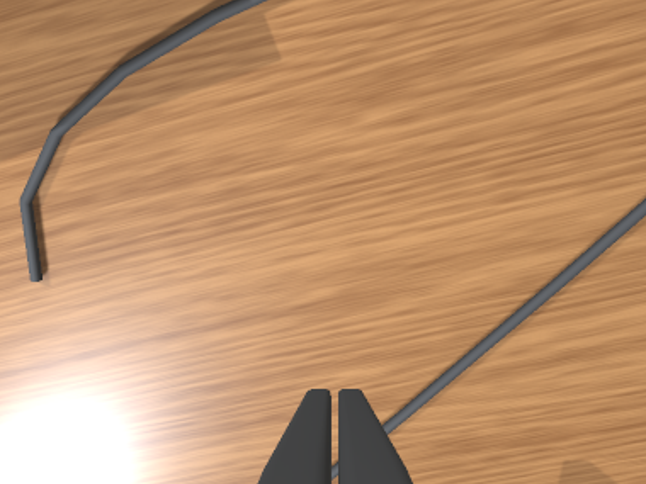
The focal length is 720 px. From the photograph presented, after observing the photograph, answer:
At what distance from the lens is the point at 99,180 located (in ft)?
0.666

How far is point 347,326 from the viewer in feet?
0.702

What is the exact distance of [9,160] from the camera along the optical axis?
8.01 inches

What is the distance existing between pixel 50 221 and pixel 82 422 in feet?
0.233

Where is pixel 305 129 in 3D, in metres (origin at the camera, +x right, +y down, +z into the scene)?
(-0.005, -0.030, 0.190)

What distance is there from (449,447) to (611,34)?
132 millimetres

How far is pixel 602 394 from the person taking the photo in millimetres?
214

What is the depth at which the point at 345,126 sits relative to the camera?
18.9 centimetres

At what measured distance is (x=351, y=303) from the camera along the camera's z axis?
21.0cm

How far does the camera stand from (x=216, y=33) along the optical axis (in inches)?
7.17

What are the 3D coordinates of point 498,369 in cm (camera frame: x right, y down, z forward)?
(5.3, 3.8, 21.4)

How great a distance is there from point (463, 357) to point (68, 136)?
0.419 feet

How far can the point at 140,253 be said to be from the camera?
211 millimetres

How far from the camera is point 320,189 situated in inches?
7.74

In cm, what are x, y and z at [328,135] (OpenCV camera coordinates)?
(0.2, -2.8, 19.0)
